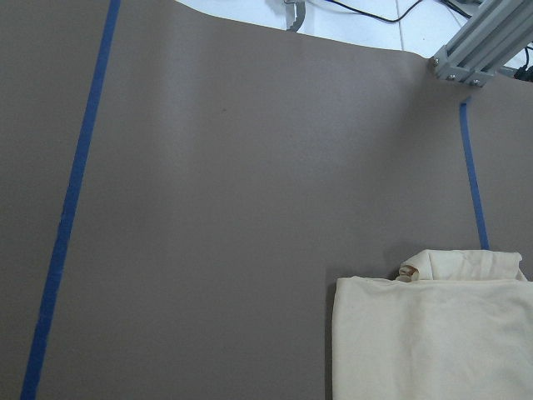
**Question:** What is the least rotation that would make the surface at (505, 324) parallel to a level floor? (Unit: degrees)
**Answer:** 1°

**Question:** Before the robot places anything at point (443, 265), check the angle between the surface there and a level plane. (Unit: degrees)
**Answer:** 18°

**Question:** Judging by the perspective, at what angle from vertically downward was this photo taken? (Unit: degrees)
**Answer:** 25°

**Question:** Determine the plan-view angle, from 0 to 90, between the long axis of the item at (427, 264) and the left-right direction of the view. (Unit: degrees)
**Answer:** 2°

